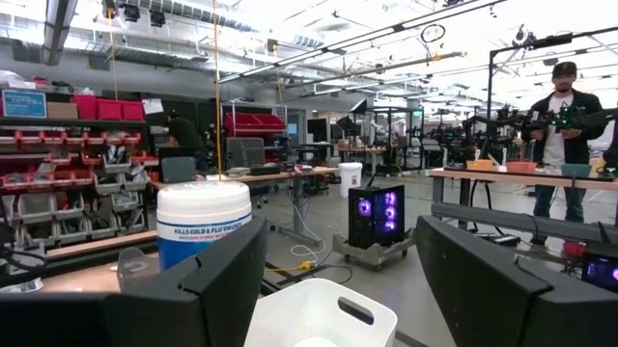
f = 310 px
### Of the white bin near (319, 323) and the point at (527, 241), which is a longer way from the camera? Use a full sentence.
Checking the white bin near (319, 323) against the point at (527, 241), the farther from the camera turns out to be the point at (527, 241).

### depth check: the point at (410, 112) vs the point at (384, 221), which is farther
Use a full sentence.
Comparing the point at (410, 112) with the point at (384, 221), the object at greater depth is the point at (410, 112).

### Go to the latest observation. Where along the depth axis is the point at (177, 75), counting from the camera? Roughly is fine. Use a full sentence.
In camera coordinates, the point at (177, 75) has a depth of 4.9 metres.

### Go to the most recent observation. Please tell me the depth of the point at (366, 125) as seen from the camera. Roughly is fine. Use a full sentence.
From the lens, the point at (366, 125) is about 5.1 metres away.

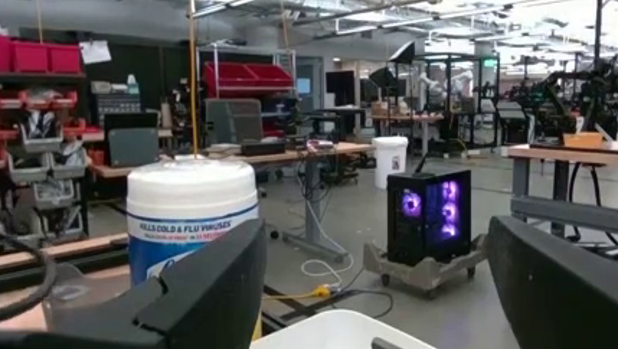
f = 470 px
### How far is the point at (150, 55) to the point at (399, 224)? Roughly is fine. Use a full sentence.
The segment joining the point at (150, 55) and the point at (399, 224) has a length of 3.5 metres.

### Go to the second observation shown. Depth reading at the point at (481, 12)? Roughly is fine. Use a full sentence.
The z-distance from the camera to the point at (481, 12) is 5.1 metres.

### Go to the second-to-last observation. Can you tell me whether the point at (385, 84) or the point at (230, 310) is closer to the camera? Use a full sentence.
For the point at (385, 84) versus the point at (230, 310), closer to the camera is the point at (230, 310).

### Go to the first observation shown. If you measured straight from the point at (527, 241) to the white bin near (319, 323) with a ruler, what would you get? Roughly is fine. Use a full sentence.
The segment joining the point at (527, 241) and the white bin near (319, 323) has a length of 2.6 metres.

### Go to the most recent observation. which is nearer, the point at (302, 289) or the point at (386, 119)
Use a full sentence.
From the camera's viewpoint, the closer of the point at (302, 289) and the point at (386, 119) is the point at (302, 289).

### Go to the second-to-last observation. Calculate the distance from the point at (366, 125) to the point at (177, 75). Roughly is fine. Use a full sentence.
distance from the point at (366, 125) to the point at (177, 75) is roughly 3.1 metres

